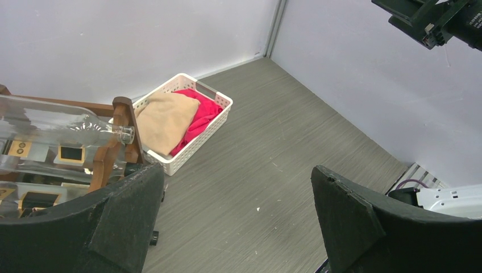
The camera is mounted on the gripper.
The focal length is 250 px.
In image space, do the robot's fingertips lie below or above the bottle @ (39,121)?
below
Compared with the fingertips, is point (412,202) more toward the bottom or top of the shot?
bottom
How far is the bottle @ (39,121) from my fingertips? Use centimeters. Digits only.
39.1
